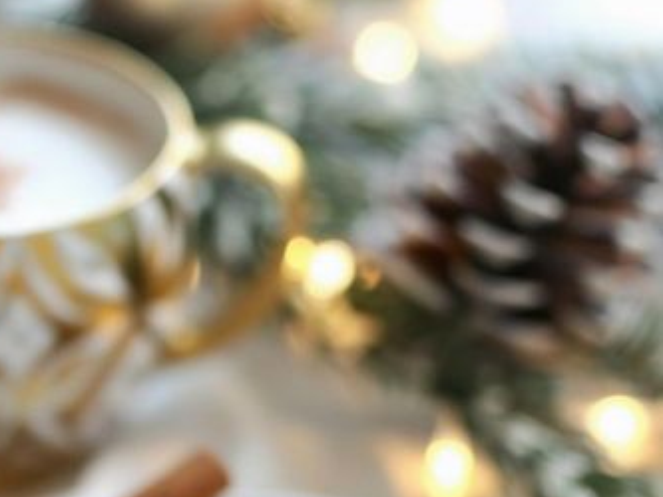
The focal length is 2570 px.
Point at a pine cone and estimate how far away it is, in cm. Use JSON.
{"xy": [532, 221], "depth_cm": 60.8}
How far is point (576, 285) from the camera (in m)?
0.609
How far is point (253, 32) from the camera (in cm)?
72.8
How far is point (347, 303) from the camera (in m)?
0.636
